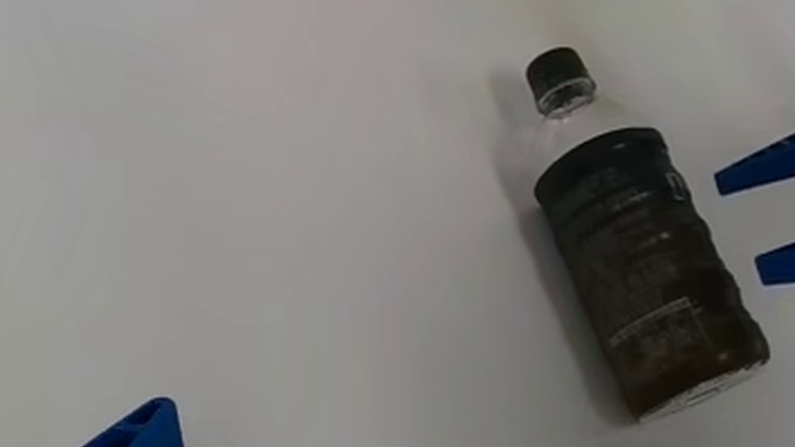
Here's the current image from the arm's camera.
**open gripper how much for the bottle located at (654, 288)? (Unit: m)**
0.066

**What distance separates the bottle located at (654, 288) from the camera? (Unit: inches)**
15.0

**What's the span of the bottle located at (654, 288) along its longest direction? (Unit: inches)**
7.3

